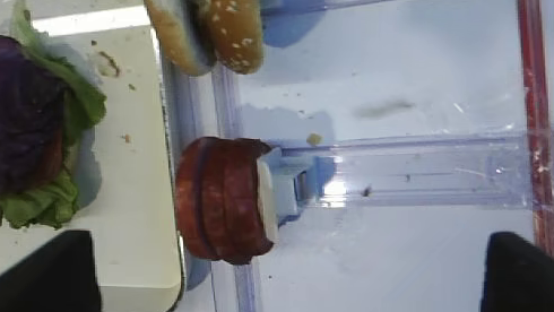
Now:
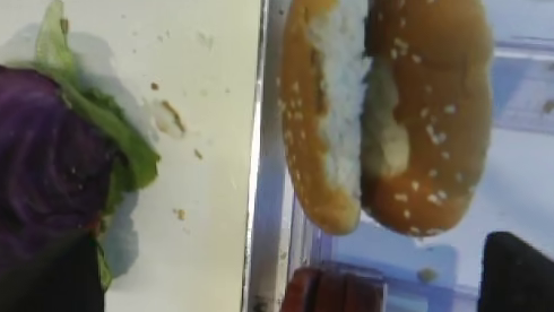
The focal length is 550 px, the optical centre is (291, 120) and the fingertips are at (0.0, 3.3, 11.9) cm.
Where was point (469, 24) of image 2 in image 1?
out of view
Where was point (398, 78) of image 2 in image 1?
out of view
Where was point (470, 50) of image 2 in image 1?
out of view
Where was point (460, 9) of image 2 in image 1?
out of view
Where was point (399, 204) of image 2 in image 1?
[217, 25]
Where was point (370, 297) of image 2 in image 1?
[250, 142]
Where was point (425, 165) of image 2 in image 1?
out of view
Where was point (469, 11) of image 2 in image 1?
out of view
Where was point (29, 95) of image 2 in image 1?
out of view
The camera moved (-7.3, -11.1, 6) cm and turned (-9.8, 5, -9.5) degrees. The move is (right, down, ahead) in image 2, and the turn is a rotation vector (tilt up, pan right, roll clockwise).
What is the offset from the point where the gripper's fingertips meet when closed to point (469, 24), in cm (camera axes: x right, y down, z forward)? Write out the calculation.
Same point in image 1: out of view, so can't triangulate
Estimated depth ~ 14.7 cm
Right of the camera = (x - centre x) * depth / focal length = (469 - 291) * 14.7 / 550 = 4.8 cm
Down from the camera = (y - centre y) * depth / focal length = (24 - 120) * 14.7 / 550 = -2.6 cm
From the fingertips = (right, down, depth) - fingertips = (4.8, -2.6, 14.7) - (0.0, 3.3, 11.9) = (4.8, -5.9, 2.8) cm
Between the fingers? no
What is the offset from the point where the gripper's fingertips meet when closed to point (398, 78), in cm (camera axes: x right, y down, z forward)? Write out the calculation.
Same point in image 1: out of view, so can't triangulate
Estimated depth ~ 15.4 cm
Right of the camera = (x - centre x) * depth / focal length = (398 - 291) * 15.4 / 550 = 3.0 cm
Down from the camera = (y - centre y) * depth / focal length = (78 - 120) * 15.4 / 550 = -1.2 cm
From the fingertips = (right, down, depth) - fingertips = (3.0, -1.2, 15.4) - (0.0, 3.3, 11.9) = (3.0, -4.5, 3.5) cm
Between the fingers? no
